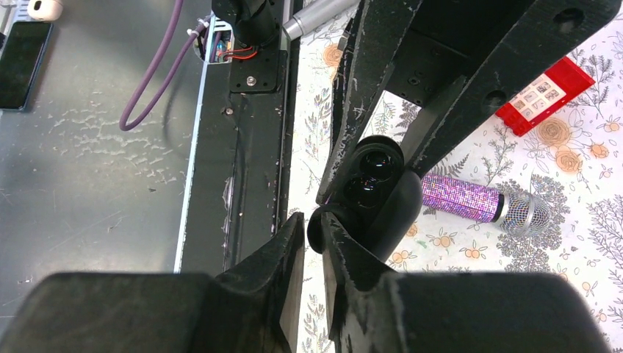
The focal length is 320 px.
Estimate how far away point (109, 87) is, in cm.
49.7
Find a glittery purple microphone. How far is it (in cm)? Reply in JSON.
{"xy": [518, 211], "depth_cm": 33.6}
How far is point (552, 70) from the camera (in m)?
0.405
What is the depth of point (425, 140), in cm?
13.6
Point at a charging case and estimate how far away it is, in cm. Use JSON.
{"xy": [51, 15], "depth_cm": 52.8}
